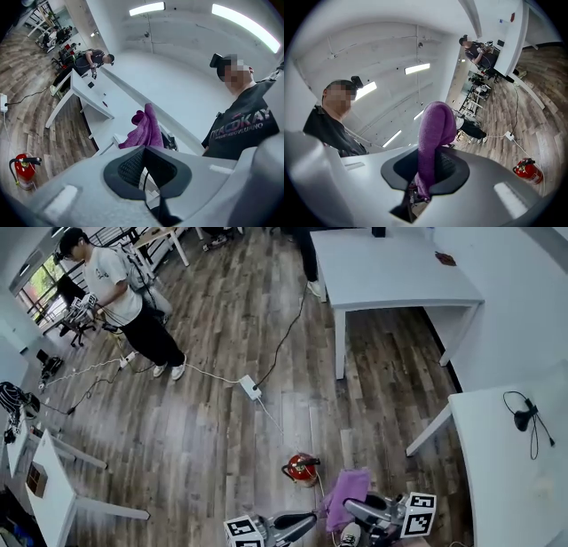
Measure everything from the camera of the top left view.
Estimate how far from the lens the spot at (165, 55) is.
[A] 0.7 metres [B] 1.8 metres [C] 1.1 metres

[B]

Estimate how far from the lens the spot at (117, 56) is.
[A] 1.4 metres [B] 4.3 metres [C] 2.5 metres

[C]

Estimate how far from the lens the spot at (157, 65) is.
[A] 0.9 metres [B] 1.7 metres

[B]

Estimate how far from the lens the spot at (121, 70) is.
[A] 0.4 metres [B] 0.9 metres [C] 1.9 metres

[C]

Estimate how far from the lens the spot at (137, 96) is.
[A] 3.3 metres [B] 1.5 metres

[B]

